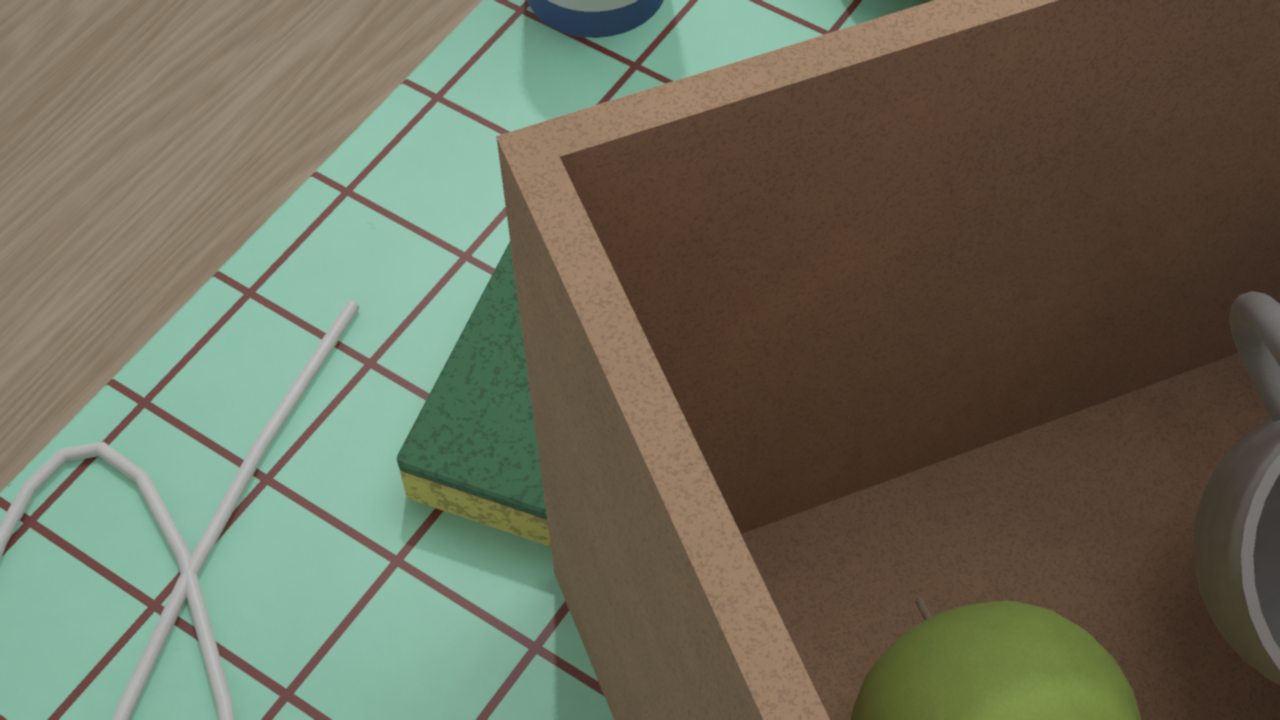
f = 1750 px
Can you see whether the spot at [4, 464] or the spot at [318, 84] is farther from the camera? The spot at [318, 84]
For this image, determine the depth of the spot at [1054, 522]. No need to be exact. 0.6 m
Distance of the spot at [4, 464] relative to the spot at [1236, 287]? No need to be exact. 1.1 m
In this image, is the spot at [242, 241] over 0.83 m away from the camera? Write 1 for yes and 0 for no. 1
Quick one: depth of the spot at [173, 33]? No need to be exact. 1.6 m
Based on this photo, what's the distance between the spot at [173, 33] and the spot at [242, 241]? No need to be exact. 0.3 m
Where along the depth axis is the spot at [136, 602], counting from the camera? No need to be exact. 0.6 m
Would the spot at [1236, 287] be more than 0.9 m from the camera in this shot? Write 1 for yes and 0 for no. 0
